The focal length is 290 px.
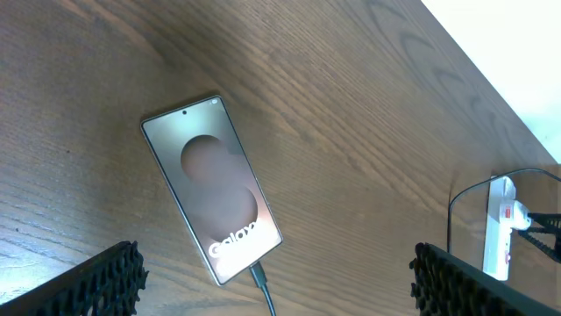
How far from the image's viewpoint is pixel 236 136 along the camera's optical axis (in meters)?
0.28

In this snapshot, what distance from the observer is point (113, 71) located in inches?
9.15

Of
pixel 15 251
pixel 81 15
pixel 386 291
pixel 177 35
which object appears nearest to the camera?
pixel 15 251

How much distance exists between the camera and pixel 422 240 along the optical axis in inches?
17.77

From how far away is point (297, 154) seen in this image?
0.33 meters

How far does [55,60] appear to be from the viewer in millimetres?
212

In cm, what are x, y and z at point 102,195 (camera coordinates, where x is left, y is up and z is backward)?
(14.2, -2.9, -22.2)

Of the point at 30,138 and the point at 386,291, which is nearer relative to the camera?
the point at 30,138

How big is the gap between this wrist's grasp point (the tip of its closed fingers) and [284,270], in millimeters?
231

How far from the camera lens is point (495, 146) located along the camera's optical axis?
25.19 inches

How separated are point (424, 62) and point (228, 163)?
41.5 centimetres

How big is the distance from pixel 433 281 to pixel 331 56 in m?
0.33

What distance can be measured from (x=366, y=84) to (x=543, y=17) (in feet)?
1.19

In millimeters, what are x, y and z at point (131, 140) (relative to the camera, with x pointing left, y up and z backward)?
(127, 15, -236)

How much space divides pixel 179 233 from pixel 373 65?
0.35 meters

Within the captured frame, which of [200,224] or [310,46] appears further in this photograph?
[310,46]

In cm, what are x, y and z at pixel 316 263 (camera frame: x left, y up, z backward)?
(-3.8, -12.3, -33.3)

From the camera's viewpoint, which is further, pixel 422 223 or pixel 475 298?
pixel 422 223

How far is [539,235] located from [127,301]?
2.529ft

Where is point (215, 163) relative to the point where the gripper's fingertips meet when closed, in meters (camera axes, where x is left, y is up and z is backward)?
(0.062, 0.029, -0.171)

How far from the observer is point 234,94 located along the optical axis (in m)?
0.29

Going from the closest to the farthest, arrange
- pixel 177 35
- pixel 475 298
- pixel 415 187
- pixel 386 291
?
pixel 475 298
pixel 177 35
pixel 386 291
pixel 415 187

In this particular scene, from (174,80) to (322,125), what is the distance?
0.18m

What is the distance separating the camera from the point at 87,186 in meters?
0.22

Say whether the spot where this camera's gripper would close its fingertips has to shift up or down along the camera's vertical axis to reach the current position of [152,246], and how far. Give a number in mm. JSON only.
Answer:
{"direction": "down", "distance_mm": 40}

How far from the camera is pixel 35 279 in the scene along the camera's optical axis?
197 mm

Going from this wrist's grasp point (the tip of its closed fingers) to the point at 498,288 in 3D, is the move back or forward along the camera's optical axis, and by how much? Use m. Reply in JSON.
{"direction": "back", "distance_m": 0.029}
